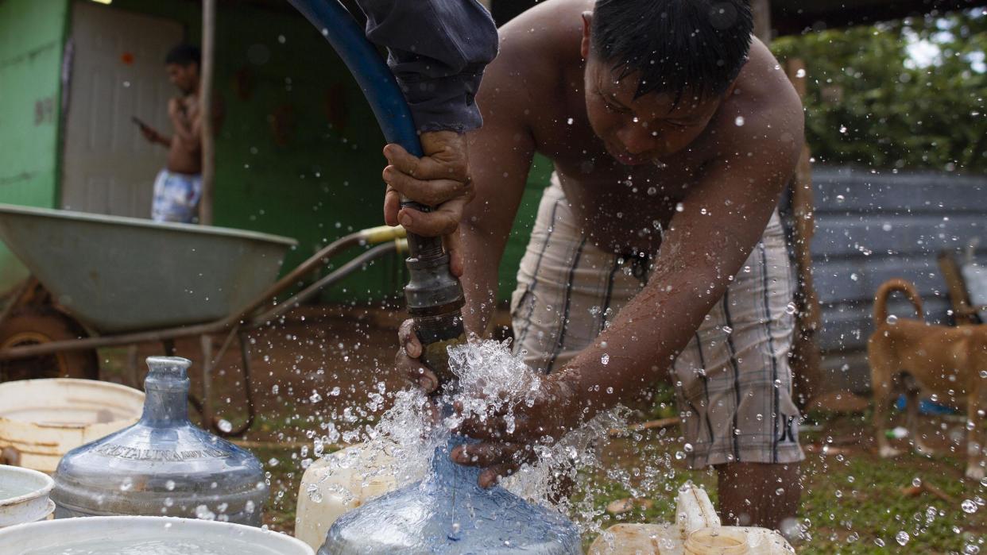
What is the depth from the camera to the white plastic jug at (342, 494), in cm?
192.5
